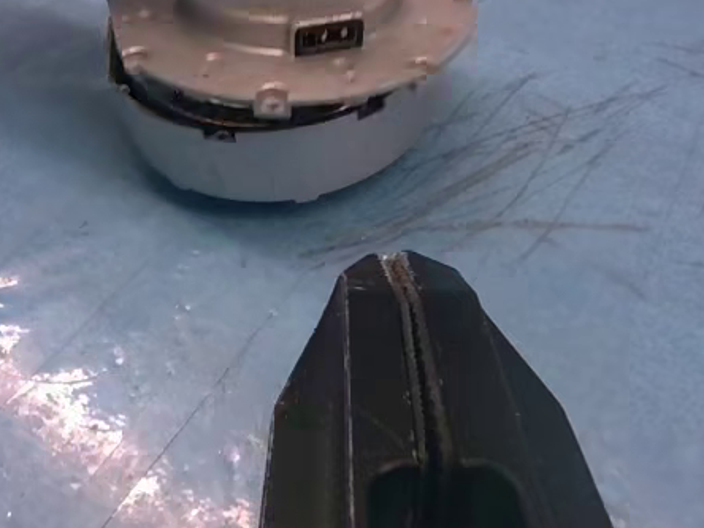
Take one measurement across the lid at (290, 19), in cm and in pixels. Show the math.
Real span ≈ 8.7 cm
Edges: (113, 36), (472, 2)
Span in pixels = √((472 - 113)² + (36 - 2)²) = 361 px
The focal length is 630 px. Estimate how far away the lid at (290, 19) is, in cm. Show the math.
Distance = focal length × real span / span in pixels = 630 × 8.7 / 361 = 15.2 cm
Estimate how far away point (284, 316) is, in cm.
15.3
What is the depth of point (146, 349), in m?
0.149
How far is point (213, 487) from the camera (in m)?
0.128
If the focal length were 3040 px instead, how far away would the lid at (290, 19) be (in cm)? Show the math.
Distance = focal length × real span / span in pixels = 3040 × 8.7 / 361 = 73.3 cm
